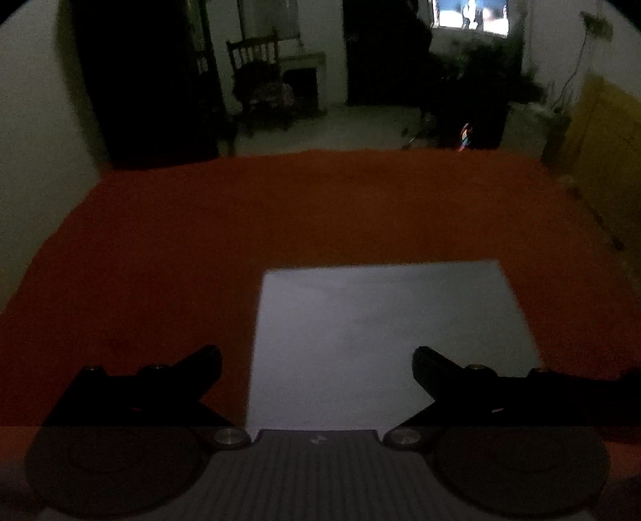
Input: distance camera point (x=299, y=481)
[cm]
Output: Around 4.4 cm.
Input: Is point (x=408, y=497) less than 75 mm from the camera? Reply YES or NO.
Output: YES.
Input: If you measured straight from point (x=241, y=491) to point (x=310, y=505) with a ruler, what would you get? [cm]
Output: Around 1.2 cm.
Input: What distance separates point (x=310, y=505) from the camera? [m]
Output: Around 0.038 m.
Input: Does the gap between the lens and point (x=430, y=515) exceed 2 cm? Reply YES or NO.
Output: YES.
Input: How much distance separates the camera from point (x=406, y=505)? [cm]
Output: Around 3.7 cm.
